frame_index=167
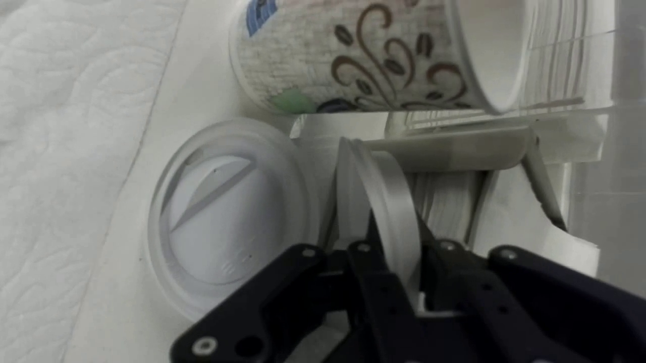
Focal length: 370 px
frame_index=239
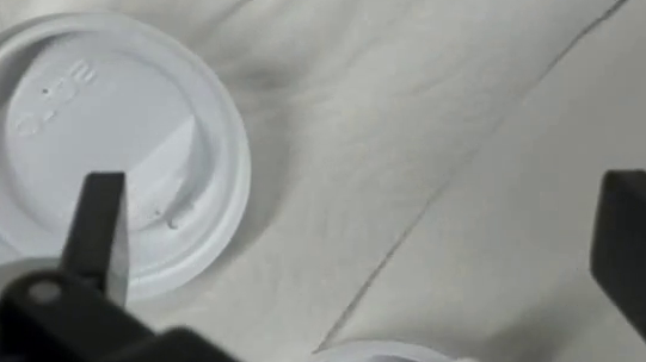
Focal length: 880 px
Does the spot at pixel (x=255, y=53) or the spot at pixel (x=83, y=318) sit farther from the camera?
The spot at pixel (x=255, y=53)
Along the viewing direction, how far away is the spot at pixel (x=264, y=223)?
280 mm
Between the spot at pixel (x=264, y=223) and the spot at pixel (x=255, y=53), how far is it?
57 mm
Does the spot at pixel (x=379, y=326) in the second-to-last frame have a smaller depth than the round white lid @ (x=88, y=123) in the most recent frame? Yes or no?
Yes
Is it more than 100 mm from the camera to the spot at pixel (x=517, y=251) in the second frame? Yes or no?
Yes
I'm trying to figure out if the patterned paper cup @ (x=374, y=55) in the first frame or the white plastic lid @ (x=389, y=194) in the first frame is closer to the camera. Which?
The patterned paper cup
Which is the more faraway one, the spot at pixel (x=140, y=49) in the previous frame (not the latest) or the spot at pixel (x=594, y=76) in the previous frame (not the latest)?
The spot at pixel (x=594, y=76) in the previous frame (not the latest)
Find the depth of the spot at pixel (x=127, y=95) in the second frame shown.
261 mm
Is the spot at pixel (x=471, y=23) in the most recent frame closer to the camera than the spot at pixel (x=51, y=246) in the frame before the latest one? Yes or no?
No
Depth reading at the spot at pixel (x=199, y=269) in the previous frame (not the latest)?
161 mm
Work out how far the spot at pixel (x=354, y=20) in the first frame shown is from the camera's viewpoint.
117 mm
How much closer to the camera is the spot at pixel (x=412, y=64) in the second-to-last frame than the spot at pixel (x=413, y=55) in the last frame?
141 mm
